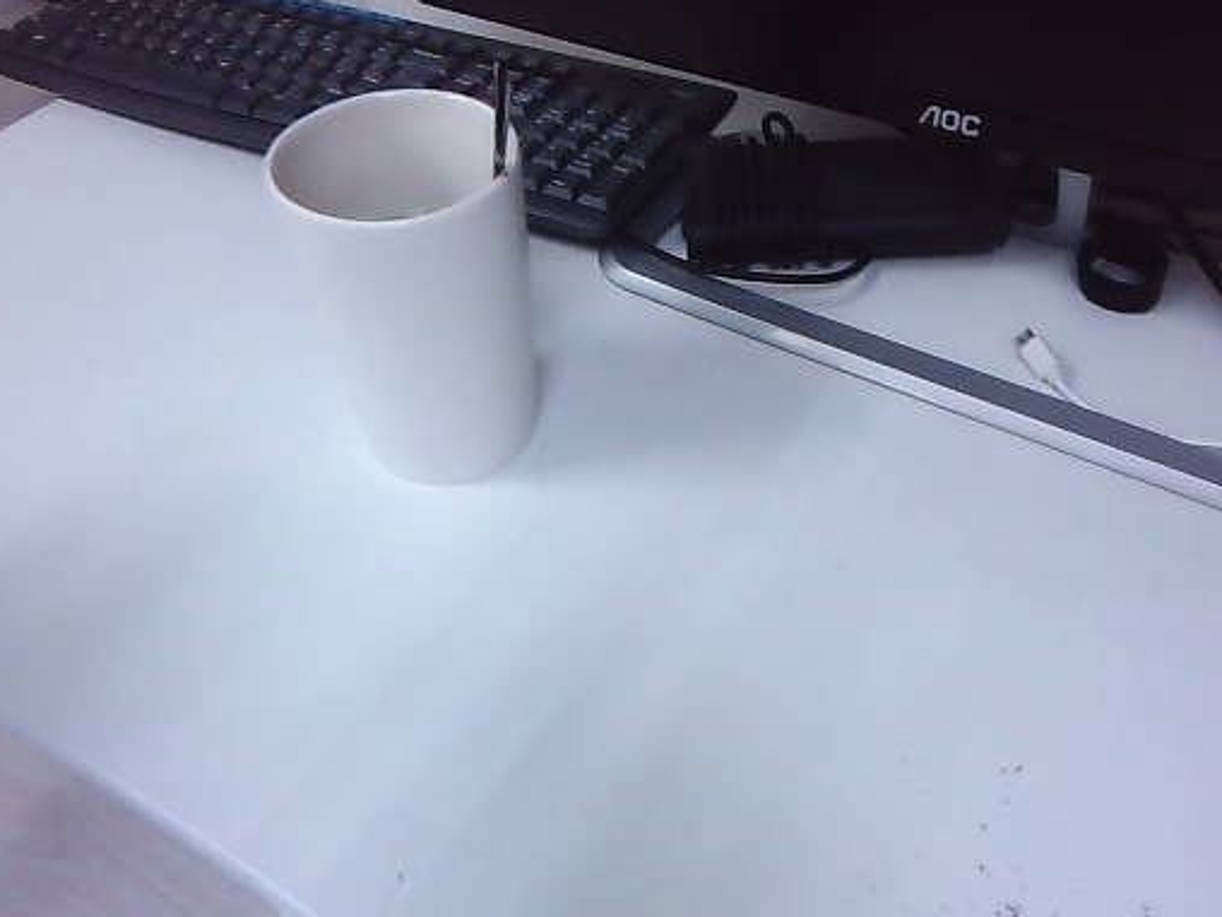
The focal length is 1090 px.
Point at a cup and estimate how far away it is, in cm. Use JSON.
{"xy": [405, 232], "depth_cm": 34.0}
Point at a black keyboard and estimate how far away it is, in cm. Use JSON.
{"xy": [224, 61], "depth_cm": 61.5}
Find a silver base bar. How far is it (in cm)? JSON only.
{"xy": [1095, 436], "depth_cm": 42.4}
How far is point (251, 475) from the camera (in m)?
0.436
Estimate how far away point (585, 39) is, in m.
0.492
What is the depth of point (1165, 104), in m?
0.374
